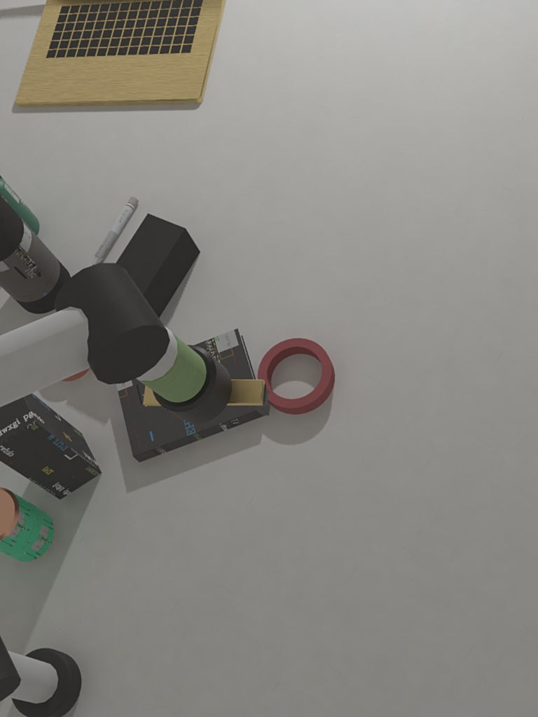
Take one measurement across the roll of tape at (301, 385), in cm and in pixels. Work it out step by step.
True size ≈ 10.6 cm
Edge pixels: (281, 341), (313, 410)
Size in pixels = √((313 − 281)² + (410 − 341)²) = 76 px
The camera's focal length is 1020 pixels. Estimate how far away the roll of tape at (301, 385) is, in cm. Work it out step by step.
Depth = focal length × true size / size in pixels = 1020 × 10.6 / 76 = 142.3 cm
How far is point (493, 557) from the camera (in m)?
1.222
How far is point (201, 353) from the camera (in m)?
0.913
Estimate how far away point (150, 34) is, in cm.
169.3
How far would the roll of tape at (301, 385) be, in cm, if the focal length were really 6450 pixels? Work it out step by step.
Depth = focal length × true size / size in pixels = 6450 × 10.6 / 76 = 899.6 cm
